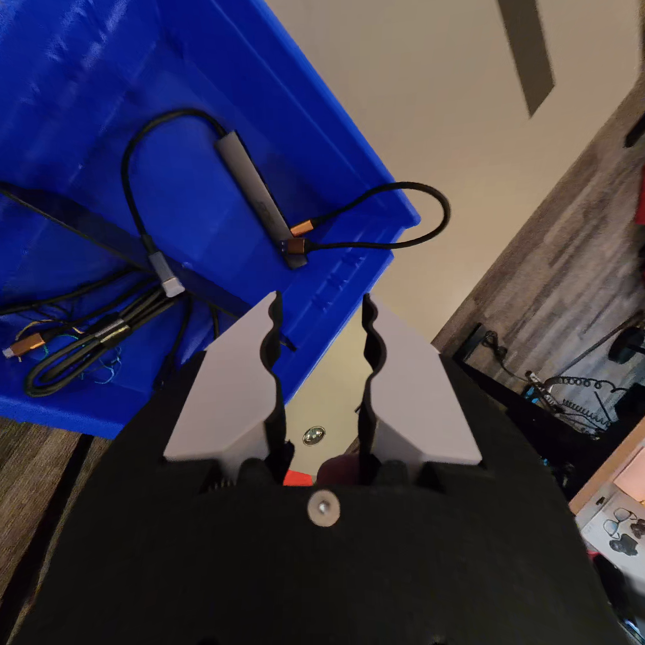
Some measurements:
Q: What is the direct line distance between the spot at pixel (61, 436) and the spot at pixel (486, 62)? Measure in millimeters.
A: 1391
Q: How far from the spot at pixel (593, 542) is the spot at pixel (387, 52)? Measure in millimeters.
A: 1711
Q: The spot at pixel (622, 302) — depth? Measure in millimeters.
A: 2282
